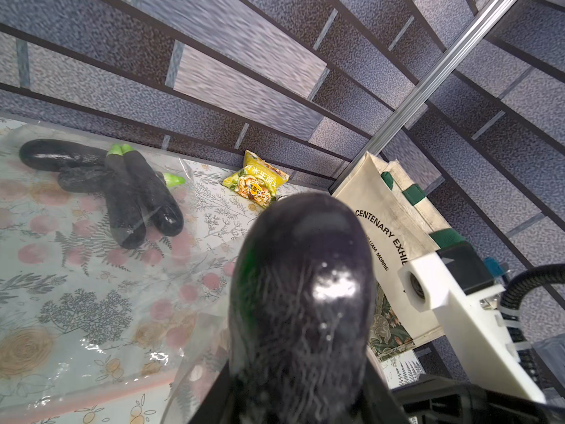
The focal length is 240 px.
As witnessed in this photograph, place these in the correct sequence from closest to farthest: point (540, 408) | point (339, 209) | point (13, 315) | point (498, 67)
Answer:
point (339, 209) < point (540, 408) < point (13, 315) < point (498, 67)

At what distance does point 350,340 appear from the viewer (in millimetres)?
59

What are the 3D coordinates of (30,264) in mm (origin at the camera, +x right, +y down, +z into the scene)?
(-286, 56, 287)

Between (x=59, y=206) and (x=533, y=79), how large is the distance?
876 mm

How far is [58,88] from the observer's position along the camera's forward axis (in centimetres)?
40.2

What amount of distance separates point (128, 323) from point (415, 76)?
0.790m

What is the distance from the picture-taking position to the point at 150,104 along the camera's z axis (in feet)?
1.522

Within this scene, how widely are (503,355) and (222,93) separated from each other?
0.534 m

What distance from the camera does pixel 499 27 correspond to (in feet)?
1.726

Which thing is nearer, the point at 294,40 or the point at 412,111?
the point at 294,40

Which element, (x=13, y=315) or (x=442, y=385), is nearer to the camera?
(x=442, y=385)

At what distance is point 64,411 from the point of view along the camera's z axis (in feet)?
0.769

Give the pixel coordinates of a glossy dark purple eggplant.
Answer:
(300,293)

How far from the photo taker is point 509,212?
480mm

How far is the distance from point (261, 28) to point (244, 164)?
0.251 m

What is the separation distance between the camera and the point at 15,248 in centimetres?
28.9

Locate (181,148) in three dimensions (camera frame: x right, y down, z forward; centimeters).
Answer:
(-22.6, -13.5, 55.1)

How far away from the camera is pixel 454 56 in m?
0.580
